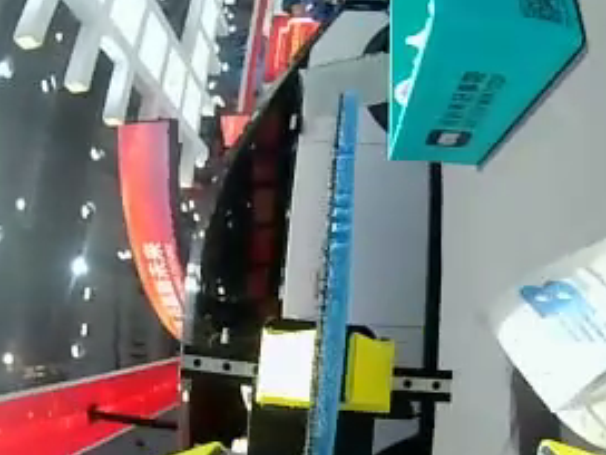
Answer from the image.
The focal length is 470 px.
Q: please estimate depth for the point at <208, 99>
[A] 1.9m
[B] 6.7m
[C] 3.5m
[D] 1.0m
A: [B] 6.7m
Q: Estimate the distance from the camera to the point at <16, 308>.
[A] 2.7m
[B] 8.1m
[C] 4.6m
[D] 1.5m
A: [C] 4.6m
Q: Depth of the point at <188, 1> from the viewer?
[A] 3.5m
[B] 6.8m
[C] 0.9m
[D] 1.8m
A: [B] 6.8m
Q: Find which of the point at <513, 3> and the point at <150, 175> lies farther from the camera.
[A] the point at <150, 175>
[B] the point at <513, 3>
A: [A] the point at <150, 175>
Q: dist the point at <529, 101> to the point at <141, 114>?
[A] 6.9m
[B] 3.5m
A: [A] 6.9m
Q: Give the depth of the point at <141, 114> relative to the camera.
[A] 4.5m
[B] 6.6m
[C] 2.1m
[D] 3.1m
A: [B] 6.6m
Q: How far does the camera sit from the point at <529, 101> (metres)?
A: 0.5m
